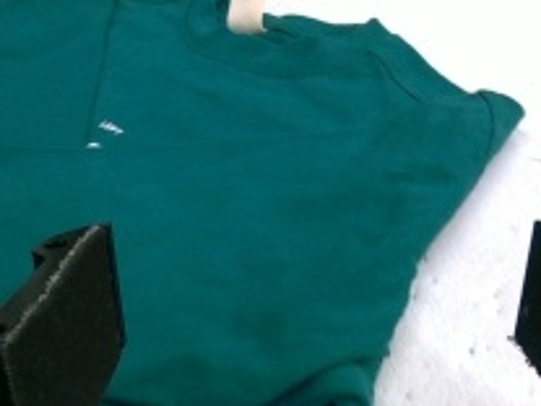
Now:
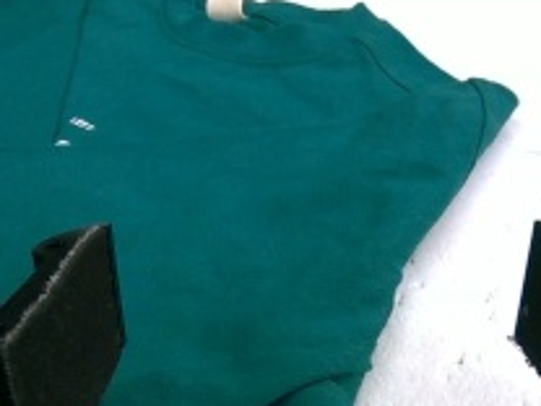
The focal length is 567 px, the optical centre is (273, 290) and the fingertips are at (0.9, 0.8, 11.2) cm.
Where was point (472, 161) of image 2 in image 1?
[481, 166]
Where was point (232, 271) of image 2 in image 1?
[258, 265]
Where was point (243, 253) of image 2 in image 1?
[268, 249]
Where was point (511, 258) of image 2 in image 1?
[515, 258]
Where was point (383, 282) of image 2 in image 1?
[399, 277]
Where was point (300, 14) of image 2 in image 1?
[316, 28]
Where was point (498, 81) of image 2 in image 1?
[505, 94]
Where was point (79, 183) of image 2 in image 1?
[110, 183]
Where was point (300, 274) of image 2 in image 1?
[322, 268]
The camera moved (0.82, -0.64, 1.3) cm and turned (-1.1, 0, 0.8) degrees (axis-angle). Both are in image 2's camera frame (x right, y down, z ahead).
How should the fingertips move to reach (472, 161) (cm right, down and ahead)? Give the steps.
Same point in image 1: (481, 166)
Lens distortion: small
With the camera's turn undone = (481, 166) rotated by (1.1, 0, -0.8) degrees = (480, 152)
Shift in y = 152 - 161 = -9 px, too small to triangulate
Estimated depth ≈ 21.2 cm
Right of the camera = (x - centre x) * depth / focal length = (472 - 273) * 21.2 / 567 = 7.4 cm
Down from the camera = (y - centre y) * depth / focal length = (161 - 290) * 21.2 / 567 = -4.8 cm
From the fingertips = (right, down, depth) - fingertips = (7.4, -4.8, 21.2) - (0.9, 0.8, 11.2) = (6.5, -5.6, 10.0) cm
Between the fingers? no
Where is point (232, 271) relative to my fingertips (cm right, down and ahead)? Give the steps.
Same point in image 1: (258, 265)
Lens distortion: small
With the camera's turn undone = (258, 265) rotated by (1.1, 0, -0.8) degrees = (258, 254)
Shift in x = 258 - 232 = 26 px
Pixels from centre = 258 - 273 = -15 px
Depth = (focal length * move right - pixels from centre * move ahead) / shift = (567 * 0.82 - (-15) * 1.3) / 26 = (464.94 - (-19.5)) / 26 = 484.44 / 26 = 18.6 cm
Right of the camera = (x - centre x) * depth / focal length = (232 - 273) * 18.6 / 567 = -1.3 cm
Down from the camera = (y - centre y) * depth / focal length = (271 - 290) * 18.6 / 567 = -0.6 cm
From the fingertips = (right, down, depth) - fingertips = (-1.3, -0.6, 18.6) - (0.9, 0.8, 11.2) = (-2.2, -1.4, 7.4) cm
Between the fingers? no
